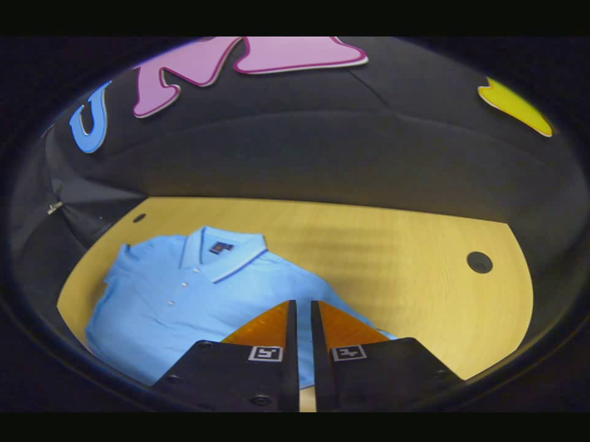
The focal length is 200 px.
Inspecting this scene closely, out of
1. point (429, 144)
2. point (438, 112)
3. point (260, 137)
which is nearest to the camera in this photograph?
point (438, 112)

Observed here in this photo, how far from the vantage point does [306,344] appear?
18.6cm

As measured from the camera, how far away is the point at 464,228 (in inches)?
11.80

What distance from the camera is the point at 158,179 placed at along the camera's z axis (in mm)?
461

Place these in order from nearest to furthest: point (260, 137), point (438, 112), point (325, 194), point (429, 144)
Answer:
point (438, 112)
point (429, 144)
point (260, 137)
point (325, 194)

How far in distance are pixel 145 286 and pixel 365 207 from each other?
481mm

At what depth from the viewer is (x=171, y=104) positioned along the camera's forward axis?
237 mm

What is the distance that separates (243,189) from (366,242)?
29.9 centimetres

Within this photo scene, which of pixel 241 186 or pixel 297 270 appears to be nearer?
pixel 297 270

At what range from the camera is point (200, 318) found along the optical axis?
228 mm

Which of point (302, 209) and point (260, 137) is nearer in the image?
point (260, 137)

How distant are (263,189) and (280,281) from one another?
24.3 cm

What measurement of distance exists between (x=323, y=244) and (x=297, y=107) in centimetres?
25.0

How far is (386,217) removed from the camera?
364mm

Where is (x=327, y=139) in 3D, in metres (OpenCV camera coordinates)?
(0.050, -0.143, 0.275)

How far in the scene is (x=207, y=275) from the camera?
282 mm

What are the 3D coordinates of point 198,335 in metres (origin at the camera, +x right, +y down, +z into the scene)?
(-0.137, 0.180, 0.207)

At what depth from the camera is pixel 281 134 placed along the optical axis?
0.926ft

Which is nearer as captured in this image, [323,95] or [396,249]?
[323,95]

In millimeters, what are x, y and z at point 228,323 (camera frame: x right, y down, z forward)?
(-91, 156, 219)

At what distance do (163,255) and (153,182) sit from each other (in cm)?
30.7

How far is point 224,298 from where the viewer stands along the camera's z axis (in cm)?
25.2

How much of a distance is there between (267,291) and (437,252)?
292 mm
